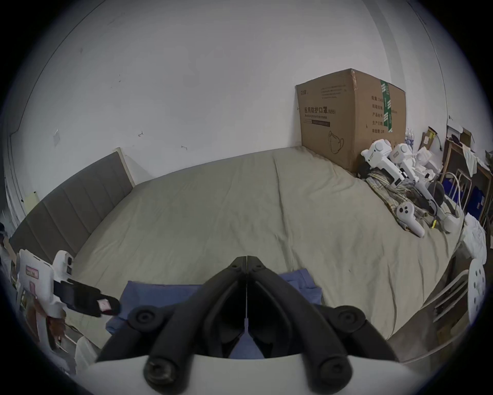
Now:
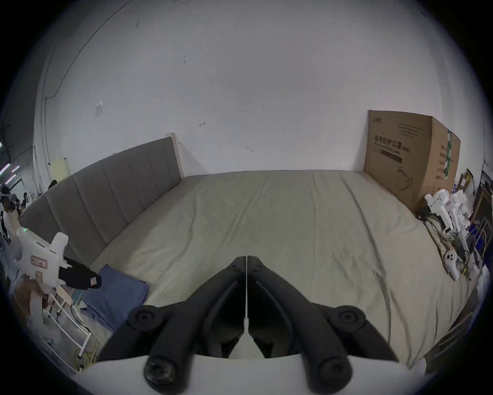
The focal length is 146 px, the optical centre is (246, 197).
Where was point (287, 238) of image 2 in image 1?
[194, 217]
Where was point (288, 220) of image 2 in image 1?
[202, 201]
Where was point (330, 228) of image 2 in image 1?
[238, 201]
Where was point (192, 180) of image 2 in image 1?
[140, 187]
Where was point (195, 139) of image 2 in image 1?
[137, 149]
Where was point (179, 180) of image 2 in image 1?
[130, 189]
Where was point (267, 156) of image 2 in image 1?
[200, 150]
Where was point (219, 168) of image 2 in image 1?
[162, 171]
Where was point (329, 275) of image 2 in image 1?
[222, 242]
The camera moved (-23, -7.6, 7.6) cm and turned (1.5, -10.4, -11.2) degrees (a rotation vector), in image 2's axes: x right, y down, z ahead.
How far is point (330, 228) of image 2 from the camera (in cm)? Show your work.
Match in image 1: (238, 201)
Lens distortion: too large to triangulate
Depth by eye ≈ 44.5 cm
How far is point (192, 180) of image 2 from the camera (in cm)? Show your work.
Match in image 1: (140, 187)
Lens distortion: too large to triangulate
Depth by eye ≈ 103.0 cm
